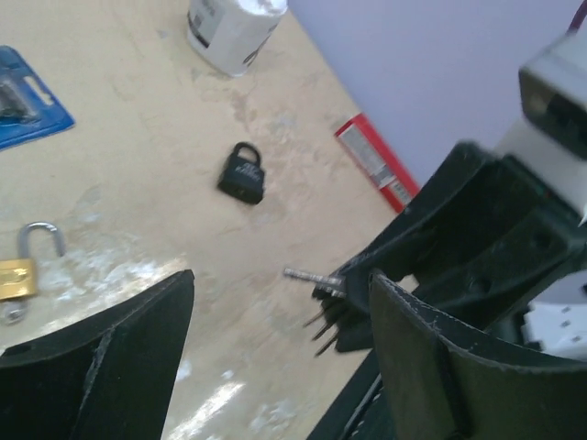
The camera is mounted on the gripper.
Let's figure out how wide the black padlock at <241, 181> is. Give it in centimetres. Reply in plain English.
To grasp the black padlock at <241, 181>, the gripper must open about 5.0 centimeters.
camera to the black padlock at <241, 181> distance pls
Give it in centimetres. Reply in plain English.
The black padlock at <241, 181> lies at roughly 43.1 centimeters from the camera.
